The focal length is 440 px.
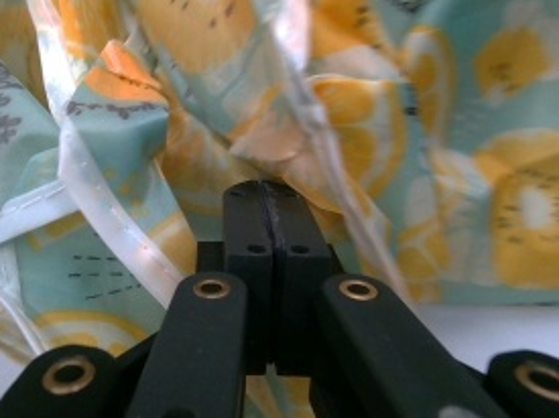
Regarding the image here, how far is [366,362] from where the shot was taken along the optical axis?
0.06 metres

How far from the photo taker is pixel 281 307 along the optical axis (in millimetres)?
80

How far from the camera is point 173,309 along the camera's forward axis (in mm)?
64

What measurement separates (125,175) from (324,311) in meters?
0.05

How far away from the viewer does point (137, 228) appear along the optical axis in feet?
0.30

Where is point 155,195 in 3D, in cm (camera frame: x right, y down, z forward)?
(-2.8, -0.3, 9.6)

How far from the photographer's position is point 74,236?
0.329ft

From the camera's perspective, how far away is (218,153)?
11.6cm

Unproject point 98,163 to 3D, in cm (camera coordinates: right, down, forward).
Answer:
(-3.8, -1.0, 9.0)

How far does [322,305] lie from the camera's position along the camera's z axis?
0.07 m

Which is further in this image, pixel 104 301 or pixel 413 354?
pixel 104 301

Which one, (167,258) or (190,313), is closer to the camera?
(190,313)

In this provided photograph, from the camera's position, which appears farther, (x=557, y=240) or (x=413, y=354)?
(x=557, y=240)

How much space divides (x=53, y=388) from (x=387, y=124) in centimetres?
9.8

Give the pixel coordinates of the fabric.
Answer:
(127, 102)

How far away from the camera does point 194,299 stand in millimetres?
67

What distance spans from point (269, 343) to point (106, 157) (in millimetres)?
51

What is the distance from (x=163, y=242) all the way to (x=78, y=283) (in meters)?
0.03
